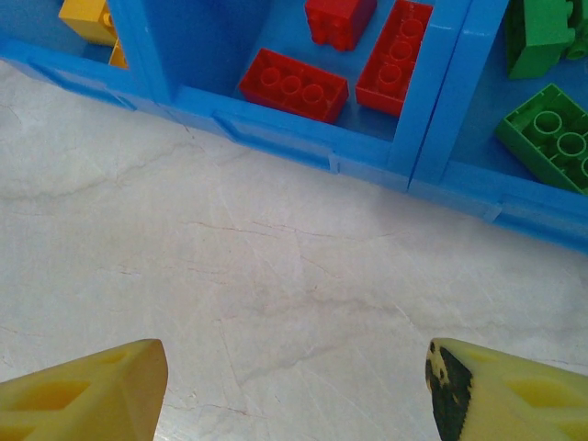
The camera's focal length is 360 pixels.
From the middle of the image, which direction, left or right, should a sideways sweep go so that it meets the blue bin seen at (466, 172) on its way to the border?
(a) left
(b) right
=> b
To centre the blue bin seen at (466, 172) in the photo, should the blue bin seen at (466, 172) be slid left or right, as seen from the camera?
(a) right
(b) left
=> b
